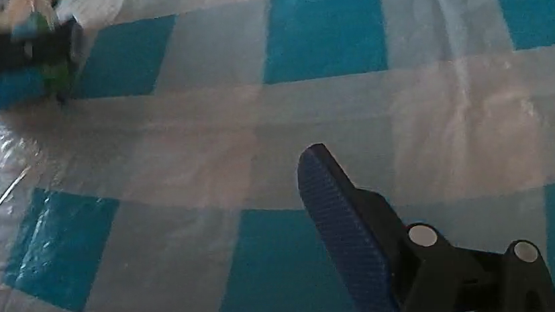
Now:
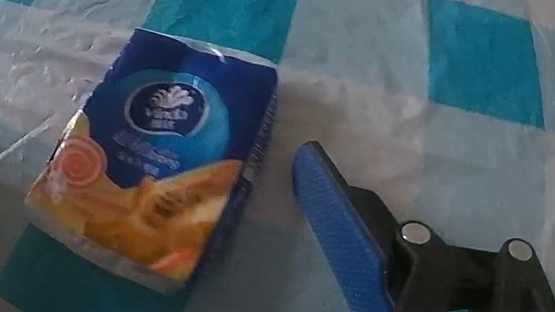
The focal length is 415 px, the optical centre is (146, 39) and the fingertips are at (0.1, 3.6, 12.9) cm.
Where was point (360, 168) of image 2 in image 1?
[206, 149]
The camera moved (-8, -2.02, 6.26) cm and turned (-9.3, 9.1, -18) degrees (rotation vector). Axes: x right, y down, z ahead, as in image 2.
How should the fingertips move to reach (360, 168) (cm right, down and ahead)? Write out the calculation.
Same point in image 1: (206, 149)
Lens distortion: too large to triangulate
Depth by eye ≈ 11.2 cm
Right of the camera ≈ 6.6 cm
Down from the camera ≈ 4.0 cm
Offset = (right, down, depth) - fingertips = (6.6, 4.0, 11.2) - (0.1, 3.6, 12.9) = (6.5, 0.4, -1.7) cm
Is that point where the fingertips would close? no
